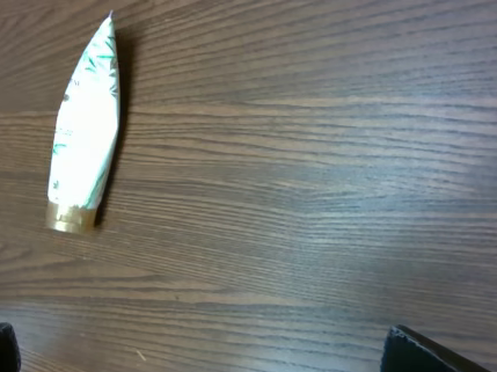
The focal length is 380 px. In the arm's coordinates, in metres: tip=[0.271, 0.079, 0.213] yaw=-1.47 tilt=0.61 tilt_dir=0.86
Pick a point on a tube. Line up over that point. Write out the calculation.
Tube: at (87, 126)
Spot straight below the gripper: (322, 252)
Offset right in the image ≈ -0.212 m
Offset up in the image ≈ 0.110 m
Image right, in the arm's axes = (cos(yaw), sin(yaw)) = (cos(-1.47), sin(-1.47)) = (0.101, -0.995)
Image up, in the arm's axes = (-sin(yaw), cos(yaw)) = (0.995, 0.101)
Move = offset right × image right + offset up × image up = -0.212 × (0.101, -0.995) + 0.110 × (0.995, 0.101) = (0.088, 0.222) m
New position = tip + move = (0.271, 0.079) + (0.088, 0.222) = (0.359, 0.301) m
Length of the move = √(0.088² + 0.222²) = 0.239 m
Already lined up (within 0.02 m)? 0.239 ≥ 0.02, so no
